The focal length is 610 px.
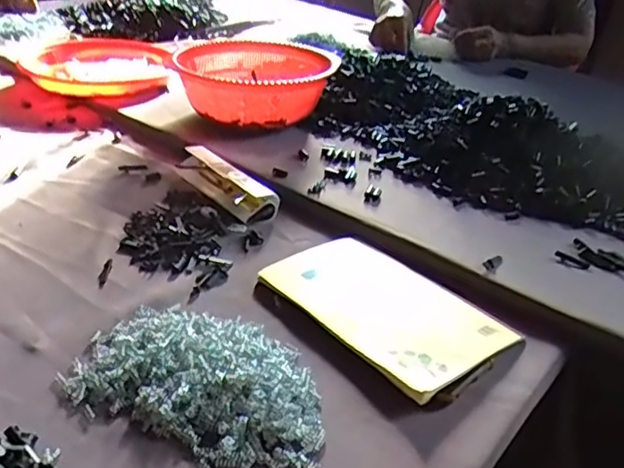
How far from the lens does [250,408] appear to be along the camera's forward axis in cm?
43.4

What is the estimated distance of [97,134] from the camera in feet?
2.921

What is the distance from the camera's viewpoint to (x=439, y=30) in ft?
5.524

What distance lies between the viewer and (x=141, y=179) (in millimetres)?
769

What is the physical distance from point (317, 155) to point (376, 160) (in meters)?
0.080

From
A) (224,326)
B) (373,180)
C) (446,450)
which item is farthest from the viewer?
(373,180)

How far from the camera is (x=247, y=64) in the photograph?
1057mm

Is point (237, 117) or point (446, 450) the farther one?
point (237, 117)

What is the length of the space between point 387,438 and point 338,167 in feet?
1.420

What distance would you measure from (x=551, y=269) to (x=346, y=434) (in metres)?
0.307

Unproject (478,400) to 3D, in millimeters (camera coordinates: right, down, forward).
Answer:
(131, 131, 483)

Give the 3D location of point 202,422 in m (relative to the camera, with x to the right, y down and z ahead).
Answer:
(-0.077, 0.132, 0.429)

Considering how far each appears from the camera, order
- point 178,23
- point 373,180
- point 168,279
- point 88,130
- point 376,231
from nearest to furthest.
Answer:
point 168,279
point 376,231
point 373,180
point 88,130
point 178,23

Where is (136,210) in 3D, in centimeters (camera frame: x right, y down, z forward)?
(-20.0, -2.7, 69.5)

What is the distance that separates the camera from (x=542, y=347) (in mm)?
549

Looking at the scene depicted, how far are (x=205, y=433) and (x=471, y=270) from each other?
0.319 m

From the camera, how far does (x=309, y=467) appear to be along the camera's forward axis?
0.410 meters

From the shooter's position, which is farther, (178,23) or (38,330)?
(178,23)

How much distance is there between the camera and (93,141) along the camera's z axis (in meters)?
0.868

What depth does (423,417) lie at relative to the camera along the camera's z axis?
18.18 inches

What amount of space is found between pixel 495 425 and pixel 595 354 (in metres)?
0.137

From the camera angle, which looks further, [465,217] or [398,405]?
[465,217]

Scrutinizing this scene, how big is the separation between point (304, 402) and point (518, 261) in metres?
0.291
